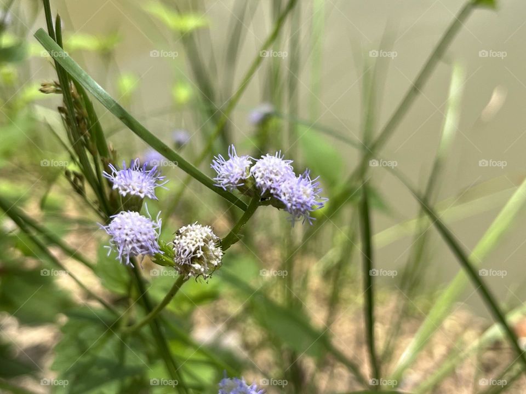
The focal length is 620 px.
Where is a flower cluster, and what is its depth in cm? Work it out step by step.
Position in the image: (271, 182)
Edge pixels: (214, 159), (324, 204)
Span in pixels = √((324 - 214)² + (204 - 159)²) = 119 px
Real span ≈ 1.8 cm
Distance = focal length × real span / span in pixels = 620 × 1.8 / 119 = 9.4 cm
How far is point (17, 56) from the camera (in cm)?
13.8
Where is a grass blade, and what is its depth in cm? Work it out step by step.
Position in the image: (128, 117)
Edge pixels: (34, 35), (245, 209)
Span in pixels = √((245 - 34)² + (209 - 35)²) = 273 px
Real span ≈ 4.0 cm
Distance = focal length × real span / span in pixels = 620 × 4.0 / 273 = 9.1 cm
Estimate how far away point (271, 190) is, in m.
0.092
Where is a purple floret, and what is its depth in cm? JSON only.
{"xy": [136, 179], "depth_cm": 9.5}
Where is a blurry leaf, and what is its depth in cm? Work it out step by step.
Position in the image: (281, 320)
Edge pixels: (219, 272), (321, 351)
Span in pixels = √((321 - 219)² + (351 - 272)²) = 129 px
Real span ≈ 2.9 cm
Distance = focal length × real span / span in pixels = 620 × 2.9 / 129 = 13.9 cm
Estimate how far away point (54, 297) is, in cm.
15.4
